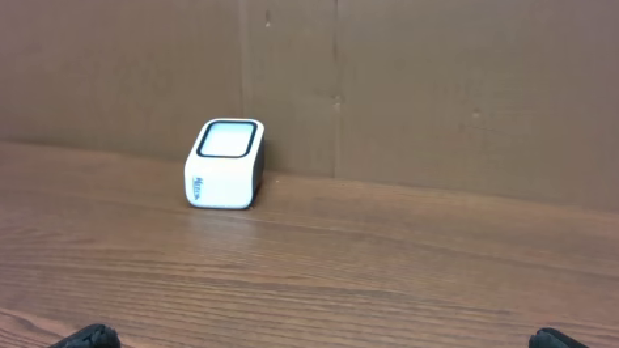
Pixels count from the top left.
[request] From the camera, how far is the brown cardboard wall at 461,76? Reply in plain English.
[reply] The brown cardboard wall at 461,76 sits 0.555 m from the camera.
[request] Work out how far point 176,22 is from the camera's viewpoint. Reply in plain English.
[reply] In camera coordinates, point 176,22 has a depth of 0.653 m.
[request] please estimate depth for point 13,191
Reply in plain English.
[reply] Seen from the camera, point 13,191 lies at a depth of 0.625 m.
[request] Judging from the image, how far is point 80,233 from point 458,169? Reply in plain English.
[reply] Straight-line distance, point 80,233 to point 458,169: 0.501 m.
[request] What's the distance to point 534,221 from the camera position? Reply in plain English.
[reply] The distance from the camera to point 534,221 is 0.529 m.
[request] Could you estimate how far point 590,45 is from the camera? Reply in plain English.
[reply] The distance between the lens and point 590,45 is 0.497 m.
